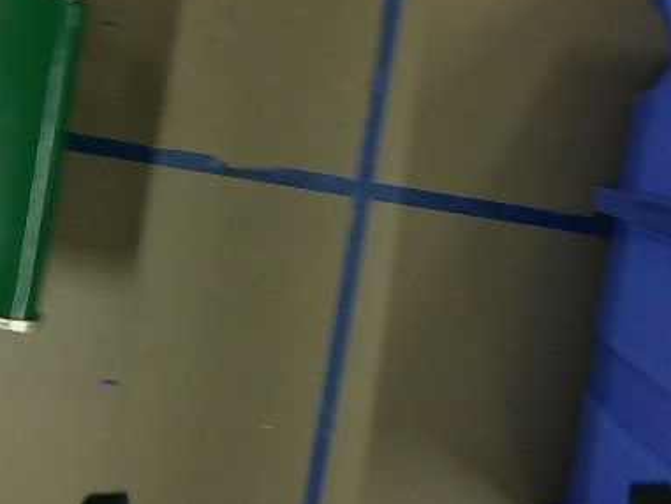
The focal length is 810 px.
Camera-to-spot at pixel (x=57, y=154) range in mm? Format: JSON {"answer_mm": 371}
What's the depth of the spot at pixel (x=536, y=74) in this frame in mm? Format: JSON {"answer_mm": 446}
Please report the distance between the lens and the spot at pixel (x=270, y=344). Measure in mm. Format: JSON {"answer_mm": 464}
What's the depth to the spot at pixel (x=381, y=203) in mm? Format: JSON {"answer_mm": 453}
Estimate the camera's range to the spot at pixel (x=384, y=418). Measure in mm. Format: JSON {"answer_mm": 478}
